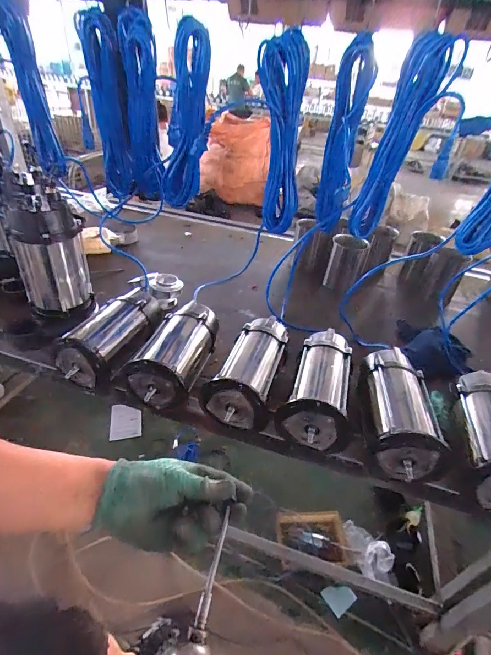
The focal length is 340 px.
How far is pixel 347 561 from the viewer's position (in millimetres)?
1212

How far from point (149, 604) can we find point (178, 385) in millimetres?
896

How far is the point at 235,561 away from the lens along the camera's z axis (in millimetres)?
1216

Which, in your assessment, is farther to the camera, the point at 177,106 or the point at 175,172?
the point at 175,172

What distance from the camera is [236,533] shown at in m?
1.124

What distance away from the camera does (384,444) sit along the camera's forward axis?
23.60 inches

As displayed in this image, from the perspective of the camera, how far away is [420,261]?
1.293 m

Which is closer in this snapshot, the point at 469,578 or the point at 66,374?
the point at 66,374

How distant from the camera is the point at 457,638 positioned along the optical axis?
1.009 metres

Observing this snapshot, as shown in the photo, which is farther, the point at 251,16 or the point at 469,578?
the point at 469,578

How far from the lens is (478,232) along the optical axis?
2.205 ft

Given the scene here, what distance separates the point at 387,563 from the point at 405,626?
0.166 metres

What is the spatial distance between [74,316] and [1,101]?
0.864m

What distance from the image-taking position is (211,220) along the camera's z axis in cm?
172.4

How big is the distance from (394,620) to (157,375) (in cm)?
115.0

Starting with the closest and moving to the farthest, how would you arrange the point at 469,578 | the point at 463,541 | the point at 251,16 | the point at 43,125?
the point at 251,16
the point at 469,578
the point at 43,125
the point at 463,541

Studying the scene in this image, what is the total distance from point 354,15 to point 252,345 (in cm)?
76.0

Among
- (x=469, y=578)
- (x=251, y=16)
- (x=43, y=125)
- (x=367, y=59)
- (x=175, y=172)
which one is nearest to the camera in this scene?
(x=367, y=59)

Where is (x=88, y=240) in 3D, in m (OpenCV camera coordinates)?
(-0.585, -0.323, 1.279)

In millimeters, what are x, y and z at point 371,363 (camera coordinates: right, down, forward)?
(277, 78, 757)

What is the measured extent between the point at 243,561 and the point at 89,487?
1.116 m

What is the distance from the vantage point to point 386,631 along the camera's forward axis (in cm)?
109.0

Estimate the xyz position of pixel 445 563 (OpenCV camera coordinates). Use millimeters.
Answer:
(838, 993, 1441)
